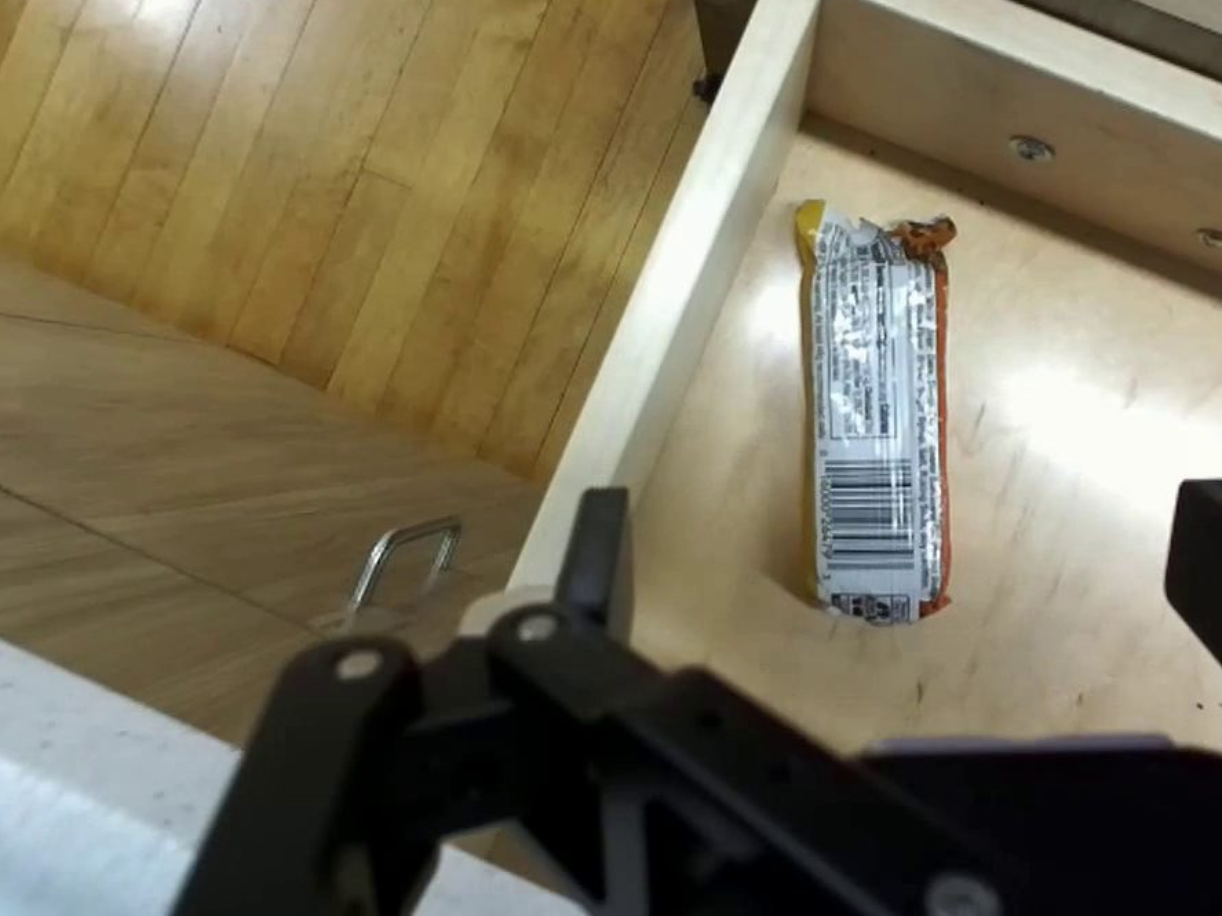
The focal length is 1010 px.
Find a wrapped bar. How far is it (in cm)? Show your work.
Location: (878, 422)
Endpoints: (868, 621), (875, 223)
Size in pixels = sqrt((875 - 868)^2 + (621 - 223)^2) = 398 px
Physical size ≈ 11.8 cm
Depth = focal length * physical size / size in pixels = 1010 * 11.8 / 398 = 29.9 cm
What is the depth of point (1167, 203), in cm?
27.0
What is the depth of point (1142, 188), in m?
0.267
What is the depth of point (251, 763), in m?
0.091
